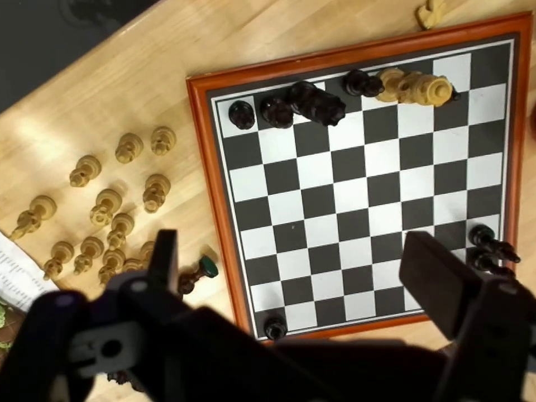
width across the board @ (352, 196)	36.8 centimetres
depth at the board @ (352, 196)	49.1 centimetres
